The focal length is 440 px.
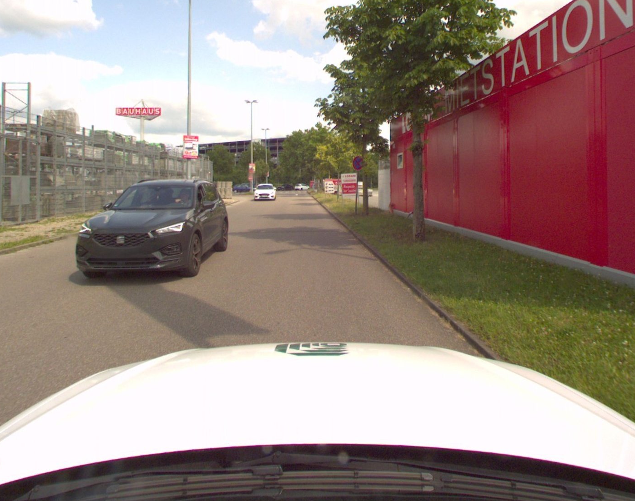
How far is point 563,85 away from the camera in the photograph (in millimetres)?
5971

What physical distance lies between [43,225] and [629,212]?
17.3 metres

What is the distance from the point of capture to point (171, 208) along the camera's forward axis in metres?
7.97

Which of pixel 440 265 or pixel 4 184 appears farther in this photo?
pixel 4 184

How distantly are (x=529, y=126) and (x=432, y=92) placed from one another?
2.92 metres

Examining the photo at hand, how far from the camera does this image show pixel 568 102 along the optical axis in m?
5.92

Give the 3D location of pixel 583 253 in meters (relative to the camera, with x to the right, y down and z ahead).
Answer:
(3.47, 0.01, 5.95)

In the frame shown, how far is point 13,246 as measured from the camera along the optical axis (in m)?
10.9

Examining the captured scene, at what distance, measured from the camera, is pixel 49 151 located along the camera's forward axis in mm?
18330

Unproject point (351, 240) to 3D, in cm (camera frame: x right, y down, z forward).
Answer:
(86, -29, 1153)

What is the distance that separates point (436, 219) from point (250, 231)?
575 centimetres

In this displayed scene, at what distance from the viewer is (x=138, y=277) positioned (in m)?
7.29

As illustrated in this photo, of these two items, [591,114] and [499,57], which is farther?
[499,57]

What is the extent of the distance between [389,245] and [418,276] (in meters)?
3.01

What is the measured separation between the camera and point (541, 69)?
643 cm

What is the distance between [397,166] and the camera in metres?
16.1

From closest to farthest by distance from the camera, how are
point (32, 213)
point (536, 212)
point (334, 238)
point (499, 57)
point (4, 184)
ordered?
point (536, 212) < point (499, 57) < point (334, 238) < point (4, 184) < point (32, 213)

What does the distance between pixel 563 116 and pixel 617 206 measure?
5.17 ft

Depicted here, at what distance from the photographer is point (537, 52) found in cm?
649

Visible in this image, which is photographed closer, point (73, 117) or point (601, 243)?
point (601, 243)

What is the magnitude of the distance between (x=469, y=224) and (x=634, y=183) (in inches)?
186

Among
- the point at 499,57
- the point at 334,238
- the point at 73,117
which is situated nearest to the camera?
the point at 499,57

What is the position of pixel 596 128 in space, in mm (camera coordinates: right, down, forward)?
(3473, -1507, 5422)
